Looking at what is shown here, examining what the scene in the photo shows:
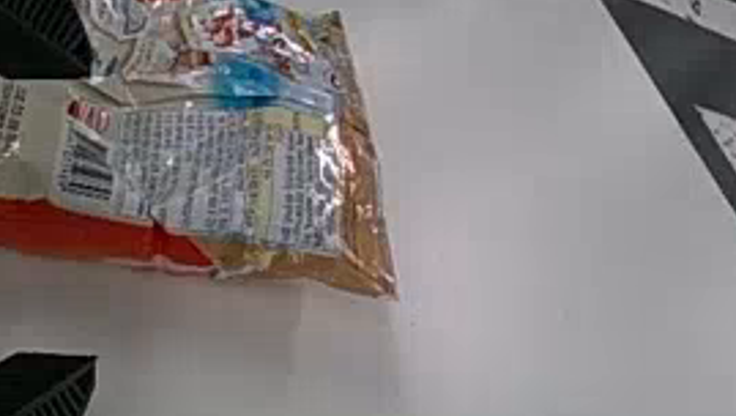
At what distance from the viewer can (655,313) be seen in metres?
0.361

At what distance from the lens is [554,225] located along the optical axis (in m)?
0.371

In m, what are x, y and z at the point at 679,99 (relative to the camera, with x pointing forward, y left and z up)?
(2.635, -1.294, 0.453)

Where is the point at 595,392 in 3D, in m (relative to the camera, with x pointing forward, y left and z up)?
(0.301, -0.109, -0.090)

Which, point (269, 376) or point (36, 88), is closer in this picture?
point (36, 88)

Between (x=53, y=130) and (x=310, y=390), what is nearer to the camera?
(x=53, y=130)

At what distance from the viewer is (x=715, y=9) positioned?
12.290 feet

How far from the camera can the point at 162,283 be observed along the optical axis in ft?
0.749

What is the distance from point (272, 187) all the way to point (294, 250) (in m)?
0.025

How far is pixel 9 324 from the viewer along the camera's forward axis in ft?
0.627

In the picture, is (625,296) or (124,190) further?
(625,296)

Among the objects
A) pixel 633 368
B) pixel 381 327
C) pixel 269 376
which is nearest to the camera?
pixel 269 376

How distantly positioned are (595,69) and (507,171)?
0.683ft

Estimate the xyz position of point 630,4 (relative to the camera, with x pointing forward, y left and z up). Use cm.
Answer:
(316.0, -131.4, 103.3)

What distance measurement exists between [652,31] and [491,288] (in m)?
3.121

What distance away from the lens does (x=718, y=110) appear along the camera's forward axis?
2749mm

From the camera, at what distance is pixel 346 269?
0.213 m

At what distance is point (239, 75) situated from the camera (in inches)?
9.24

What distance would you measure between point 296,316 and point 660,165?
349 millimetres

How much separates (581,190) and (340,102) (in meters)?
0.222

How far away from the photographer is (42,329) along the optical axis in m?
0.195

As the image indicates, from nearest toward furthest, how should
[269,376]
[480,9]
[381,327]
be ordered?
1. [269,376]
2. [381,327]
3. [480,9]

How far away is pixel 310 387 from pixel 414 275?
3.36 inches
